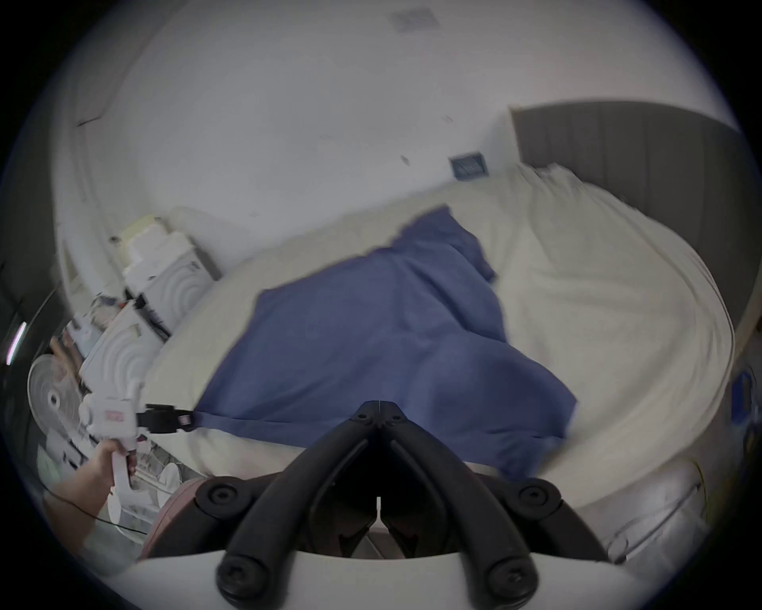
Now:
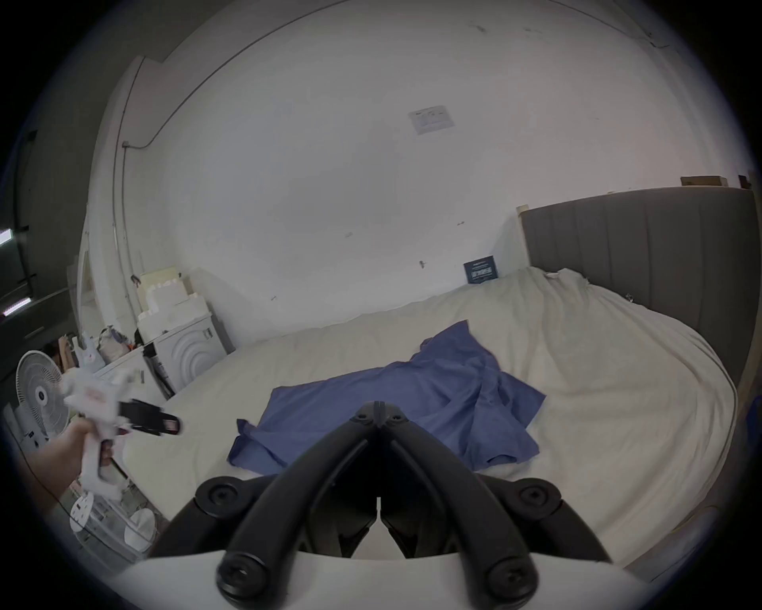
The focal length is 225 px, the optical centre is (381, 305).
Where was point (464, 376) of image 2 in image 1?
[443, 253]
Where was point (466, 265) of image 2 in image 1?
[452, 160]
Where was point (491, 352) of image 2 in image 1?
[473, 234]
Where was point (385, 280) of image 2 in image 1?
[366, 179]
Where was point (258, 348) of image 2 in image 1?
[245, 267]
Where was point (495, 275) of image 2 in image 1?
[484, 172]
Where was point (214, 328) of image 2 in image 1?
[199, 260]
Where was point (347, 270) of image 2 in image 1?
[326, 173]
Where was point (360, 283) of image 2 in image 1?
[340, 184]
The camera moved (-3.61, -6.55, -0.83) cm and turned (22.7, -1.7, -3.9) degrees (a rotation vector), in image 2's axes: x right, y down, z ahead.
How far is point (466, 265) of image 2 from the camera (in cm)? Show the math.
Match in image 1: (452, 160)
Lens distortion: too large to triangulate
Depth: about 116.8 cm
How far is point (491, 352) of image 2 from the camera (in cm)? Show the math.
Match in image 1: (473, 234)
Lens distortion: too large to triangulate
Depth: about 48.7 cm
